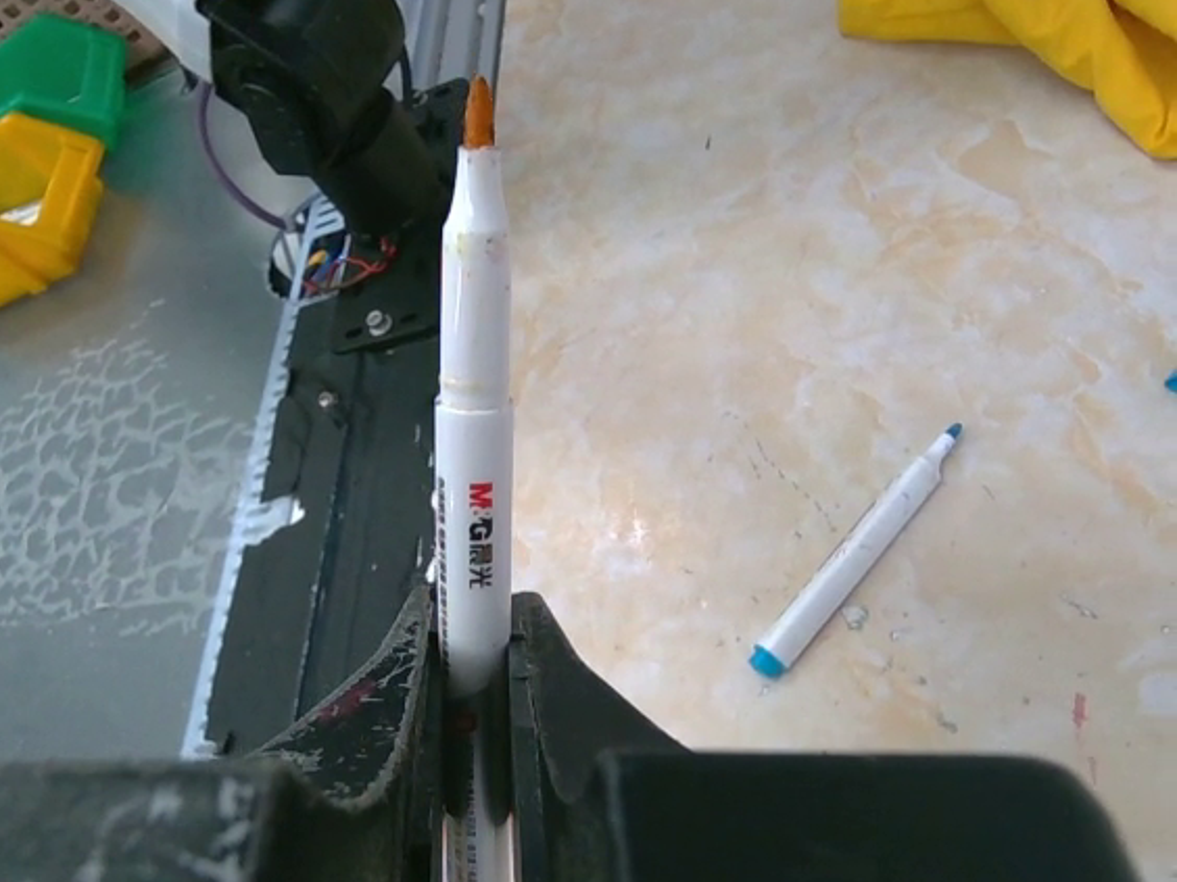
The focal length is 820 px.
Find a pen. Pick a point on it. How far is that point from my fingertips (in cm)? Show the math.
Where the fingertips would meet: pixel (488, 608), depth ≈ 14.9 cm
Pen: pixel (906, 495), depth ≈ 27.8 cm
Ahead = object depth − fingertip depth = 27.8 − 14.9 = 12.9 cm
Right of the fingertips ≈ 13.9 cm
Down from the fingertips ≈ -2.1 cm
Distance = √(ahead² + right² + down²) = √(12.9² + 13.9² + (-2.1)²) = 19.1 cm
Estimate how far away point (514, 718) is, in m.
0.09
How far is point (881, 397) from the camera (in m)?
0.31
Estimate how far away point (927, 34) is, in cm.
36.1
